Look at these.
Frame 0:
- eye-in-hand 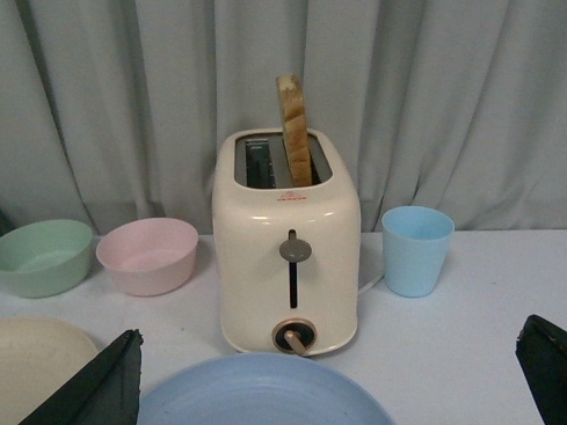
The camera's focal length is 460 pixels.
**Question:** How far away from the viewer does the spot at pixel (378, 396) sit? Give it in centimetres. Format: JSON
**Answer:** {"answer_cm": 40.6}

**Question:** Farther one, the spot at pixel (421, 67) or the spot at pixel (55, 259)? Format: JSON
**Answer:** {"answer": "spot at pixel (55, 259)"}

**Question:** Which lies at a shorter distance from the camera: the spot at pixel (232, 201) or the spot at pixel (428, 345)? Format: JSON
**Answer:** {"answer": "spot at pixel (232, 201)"}

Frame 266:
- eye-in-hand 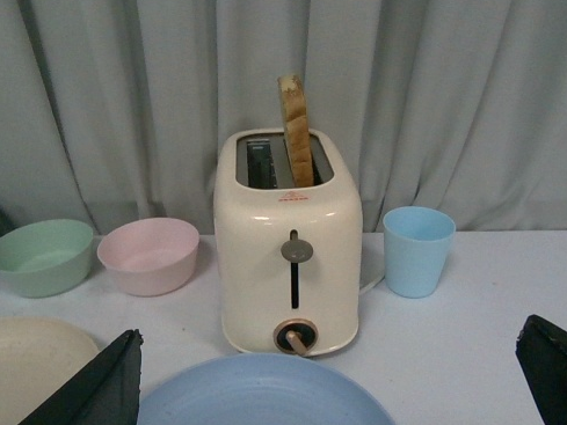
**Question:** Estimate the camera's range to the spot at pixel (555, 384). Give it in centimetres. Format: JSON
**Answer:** {"answer_cm": 8.5}

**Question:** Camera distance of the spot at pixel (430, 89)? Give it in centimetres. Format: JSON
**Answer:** {"answer_cm": 52.2}

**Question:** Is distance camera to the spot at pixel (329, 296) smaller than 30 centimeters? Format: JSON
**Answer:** {"answer": false}

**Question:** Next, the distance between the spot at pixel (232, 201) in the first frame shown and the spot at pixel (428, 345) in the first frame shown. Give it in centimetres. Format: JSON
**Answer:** {"answer_cm": 24.8}

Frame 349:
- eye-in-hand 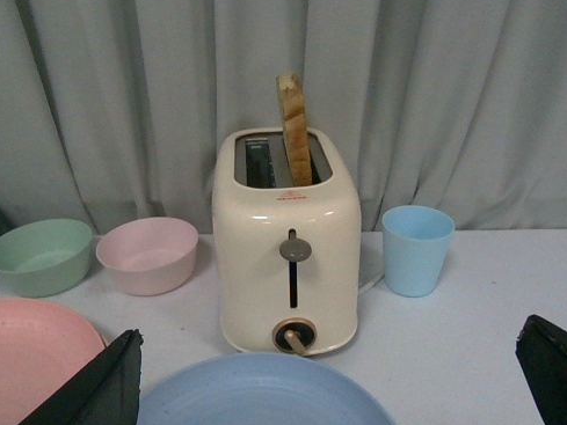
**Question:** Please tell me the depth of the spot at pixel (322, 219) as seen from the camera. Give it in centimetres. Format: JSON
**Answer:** {"answer_cm": 36.9}

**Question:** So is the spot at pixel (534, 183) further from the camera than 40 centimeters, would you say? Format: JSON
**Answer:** {"answer": true}

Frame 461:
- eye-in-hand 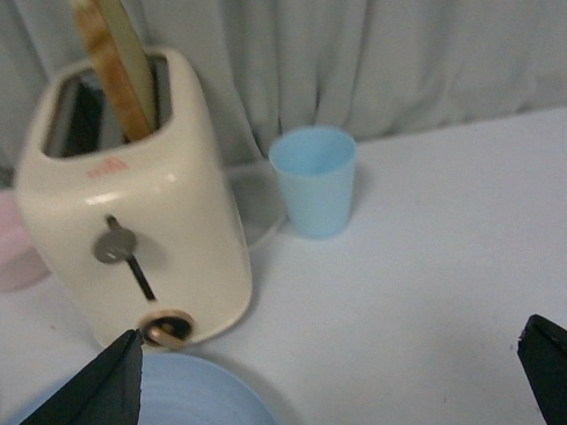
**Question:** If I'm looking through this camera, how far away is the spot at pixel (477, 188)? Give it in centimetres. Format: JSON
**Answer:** {"answer_cm": 47.9}

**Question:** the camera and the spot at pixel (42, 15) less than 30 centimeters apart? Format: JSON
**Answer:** {"answer": false}

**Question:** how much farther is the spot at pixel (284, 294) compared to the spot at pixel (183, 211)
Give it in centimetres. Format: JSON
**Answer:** {"answer_cm": 11.8}

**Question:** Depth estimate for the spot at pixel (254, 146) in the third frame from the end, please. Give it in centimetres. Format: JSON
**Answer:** {"answer_cm": 51.5}

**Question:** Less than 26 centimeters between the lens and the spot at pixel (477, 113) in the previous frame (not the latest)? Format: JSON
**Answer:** {"answer": false}

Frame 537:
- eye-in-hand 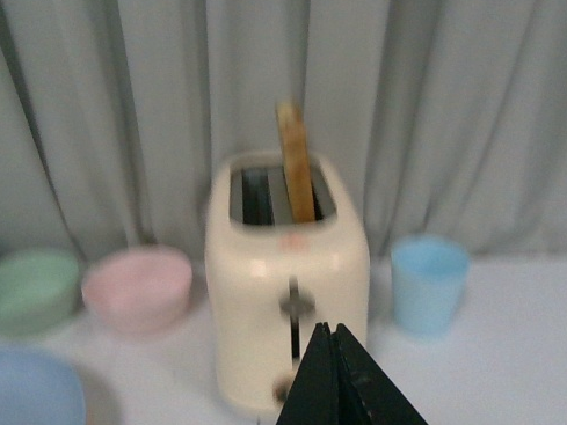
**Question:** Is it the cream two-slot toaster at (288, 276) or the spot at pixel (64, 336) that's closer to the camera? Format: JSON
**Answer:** {"answer": "cream two-slot toaster at (288, 276)"}

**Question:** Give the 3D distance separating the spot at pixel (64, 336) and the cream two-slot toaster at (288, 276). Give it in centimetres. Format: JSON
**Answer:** {"answer_cm": 31.0}

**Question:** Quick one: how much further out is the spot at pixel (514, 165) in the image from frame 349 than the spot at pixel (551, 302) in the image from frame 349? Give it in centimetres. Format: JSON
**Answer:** {"answer_cm": 8.0}

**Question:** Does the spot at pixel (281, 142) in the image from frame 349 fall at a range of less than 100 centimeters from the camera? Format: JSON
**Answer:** {"answer": true}

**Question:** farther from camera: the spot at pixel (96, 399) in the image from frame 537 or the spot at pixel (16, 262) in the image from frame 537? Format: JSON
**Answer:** {"answer": "spot at pixel (16, 262) in the image from frame 537"}

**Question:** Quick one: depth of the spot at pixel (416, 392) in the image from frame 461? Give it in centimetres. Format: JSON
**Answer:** {"answer_cm": 32.4}

